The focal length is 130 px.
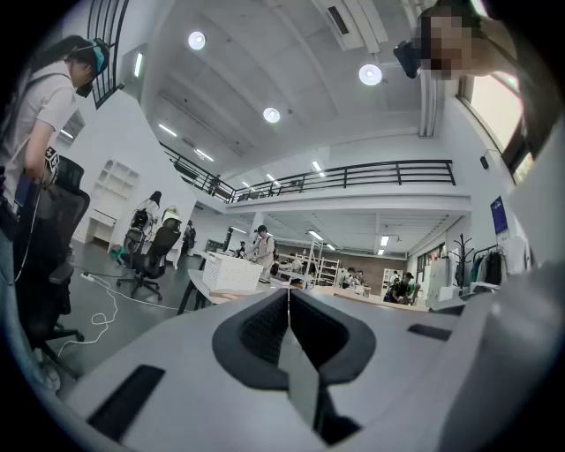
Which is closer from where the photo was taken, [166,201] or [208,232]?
[166,201]

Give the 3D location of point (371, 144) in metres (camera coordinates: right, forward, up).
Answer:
(2.705, 3.371, 2.541)

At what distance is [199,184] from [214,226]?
2.068 meters

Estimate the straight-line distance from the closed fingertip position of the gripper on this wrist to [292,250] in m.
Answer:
6.449

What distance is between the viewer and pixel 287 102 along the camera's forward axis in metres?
3.629

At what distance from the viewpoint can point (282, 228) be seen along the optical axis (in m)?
6.445

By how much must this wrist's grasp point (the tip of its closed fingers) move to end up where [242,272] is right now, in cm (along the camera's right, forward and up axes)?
(-27.4, 68.8, -24.3)

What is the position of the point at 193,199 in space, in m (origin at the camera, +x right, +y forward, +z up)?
(-2.696, 3.498, 0.788)

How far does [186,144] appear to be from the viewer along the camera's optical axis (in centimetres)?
566.2

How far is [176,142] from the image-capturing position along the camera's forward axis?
5.502 m

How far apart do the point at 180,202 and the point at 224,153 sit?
457.9 centimetres

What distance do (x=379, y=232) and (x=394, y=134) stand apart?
3.237 m

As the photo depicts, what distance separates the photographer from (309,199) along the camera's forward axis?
11.144 ft

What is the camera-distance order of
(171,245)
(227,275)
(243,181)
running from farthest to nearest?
(243,181)
(171,245)
(227,275)

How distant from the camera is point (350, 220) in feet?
13.478

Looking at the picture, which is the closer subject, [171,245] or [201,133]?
[171,245]

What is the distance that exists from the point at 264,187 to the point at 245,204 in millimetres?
1022

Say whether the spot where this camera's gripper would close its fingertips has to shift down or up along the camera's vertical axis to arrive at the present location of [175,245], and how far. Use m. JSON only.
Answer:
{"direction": "down", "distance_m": 0.469}

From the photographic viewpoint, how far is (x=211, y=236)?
19.006ft

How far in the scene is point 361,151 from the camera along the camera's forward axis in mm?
3510

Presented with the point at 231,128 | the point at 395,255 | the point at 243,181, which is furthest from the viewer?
the point at 243,181

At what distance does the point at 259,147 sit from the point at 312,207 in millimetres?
4521

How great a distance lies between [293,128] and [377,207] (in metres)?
4.321

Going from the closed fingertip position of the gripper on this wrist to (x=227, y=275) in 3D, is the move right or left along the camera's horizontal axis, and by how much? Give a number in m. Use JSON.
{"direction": "left", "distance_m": 0.341}

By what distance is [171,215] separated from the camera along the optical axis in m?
2.971

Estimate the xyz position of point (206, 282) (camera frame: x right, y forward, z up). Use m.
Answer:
(-0.508, 0.759, -0.368)
